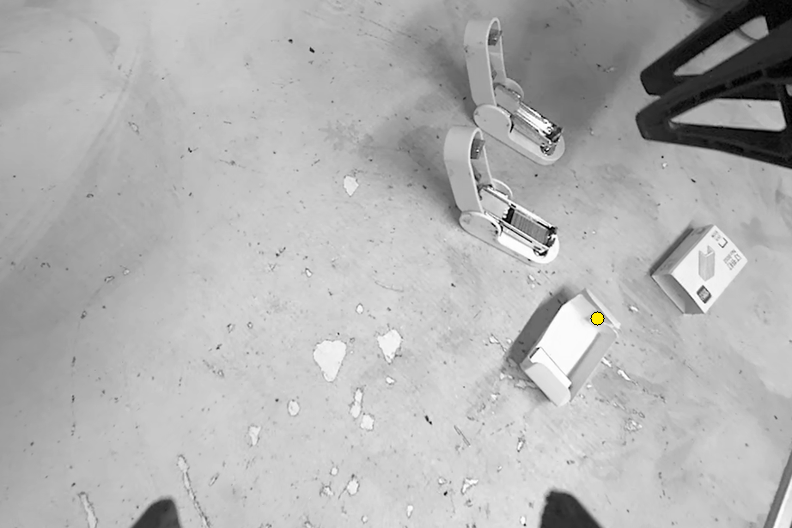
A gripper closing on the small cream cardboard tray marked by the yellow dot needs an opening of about 3.9 cm.
